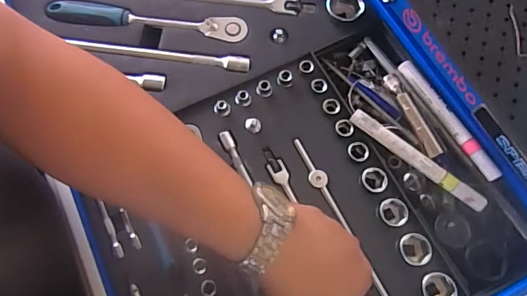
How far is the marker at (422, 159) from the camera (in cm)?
42.6
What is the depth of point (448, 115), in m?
0.434
